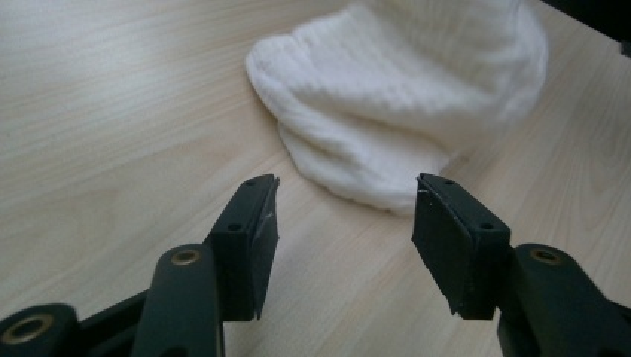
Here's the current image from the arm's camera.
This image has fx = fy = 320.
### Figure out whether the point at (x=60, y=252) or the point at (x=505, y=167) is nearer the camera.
the point at (x=60, y=252)

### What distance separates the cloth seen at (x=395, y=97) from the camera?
15.9 cm

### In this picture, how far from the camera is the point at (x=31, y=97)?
16.0 cm

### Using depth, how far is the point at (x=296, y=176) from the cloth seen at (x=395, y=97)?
6.3 cm

